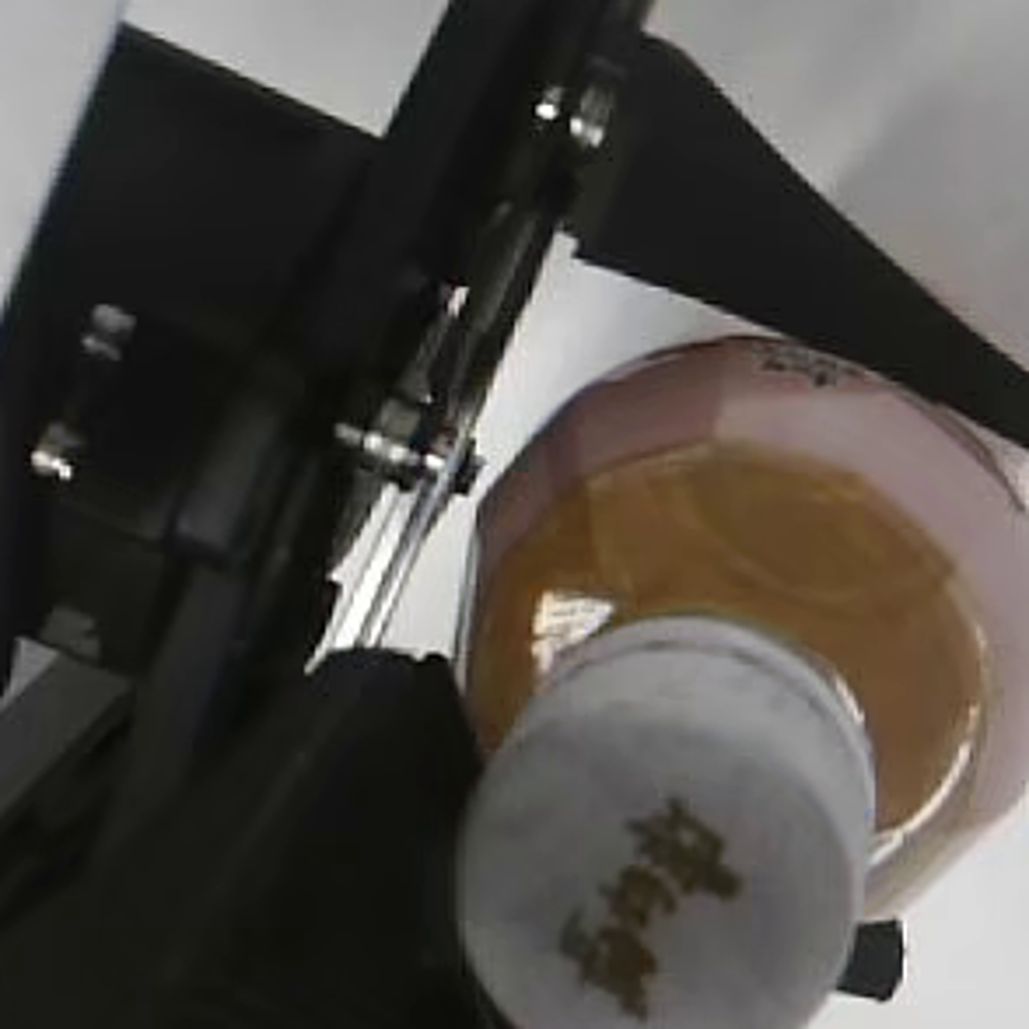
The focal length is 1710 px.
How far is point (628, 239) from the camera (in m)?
0.18
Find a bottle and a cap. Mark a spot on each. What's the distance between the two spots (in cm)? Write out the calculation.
Bottle: pixel (757, 656), depth ~ 13.3 cm
Cap: pixel (670, 824), depth ~ 12.1 cm
Difference in the image plane ~ 1.2 cm
Depth difference = 13.3 - 12.1 = 1.2 cm
Distance = sqrt(difference in the image plane**2 + depth difference**2) = sqrt(1.2**2 + 1.2**2) = 1.7 cm
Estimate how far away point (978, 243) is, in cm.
32.8
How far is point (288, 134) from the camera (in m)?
0.17
